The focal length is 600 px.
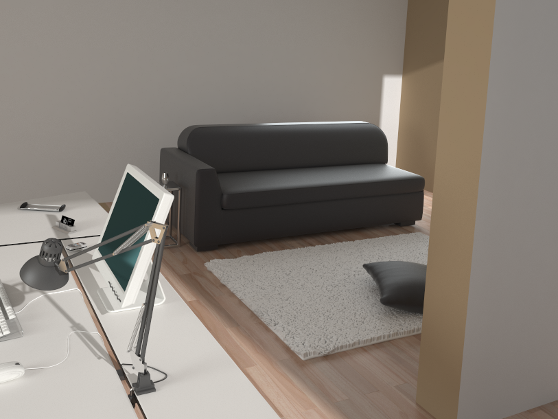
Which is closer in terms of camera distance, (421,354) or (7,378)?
(7,378)

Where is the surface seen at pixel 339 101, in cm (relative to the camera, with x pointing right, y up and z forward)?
(69, 122, 678)

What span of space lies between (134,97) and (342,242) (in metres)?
2.42

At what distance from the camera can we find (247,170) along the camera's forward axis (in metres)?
5.24

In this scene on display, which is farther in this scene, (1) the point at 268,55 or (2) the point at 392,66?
(2) the point at 392,66

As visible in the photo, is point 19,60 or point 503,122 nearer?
point 503,122

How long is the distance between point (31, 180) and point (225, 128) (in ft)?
6.02

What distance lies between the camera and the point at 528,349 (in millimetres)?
2845

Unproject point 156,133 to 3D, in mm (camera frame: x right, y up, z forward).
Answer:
(-1202, 741, 5880)

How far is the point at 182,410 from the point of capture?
5.21 ft

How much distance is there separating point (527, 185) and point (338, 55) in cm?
435

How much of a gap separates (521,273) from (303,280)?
1.72 metres

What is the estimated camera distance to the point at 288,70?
6371 mm

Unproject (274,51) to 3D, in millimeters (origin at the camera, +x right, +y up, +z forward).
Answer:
(-49, 1657, 6232)

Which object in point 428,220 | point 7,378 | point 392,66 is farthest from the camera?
point 392,66

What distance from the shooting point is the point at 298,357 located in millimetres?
3272

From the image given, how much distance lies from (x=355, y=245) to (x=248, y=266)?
1.01m

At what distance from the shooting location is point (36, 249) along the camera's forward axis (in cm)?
258

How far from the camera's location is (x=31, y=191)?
5.48 metres

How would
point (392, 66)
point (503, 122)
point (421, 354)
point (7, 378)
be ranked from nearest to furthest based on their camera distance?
1. point (7, 378)
2. point (503, 122)
3. point (421, 354)
4. point (392, 66)

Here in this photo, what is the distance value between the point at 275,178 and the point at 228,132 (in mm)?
617

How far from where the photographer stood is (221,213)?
4.62 meters

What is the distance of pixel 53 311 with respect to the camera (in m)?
2.05
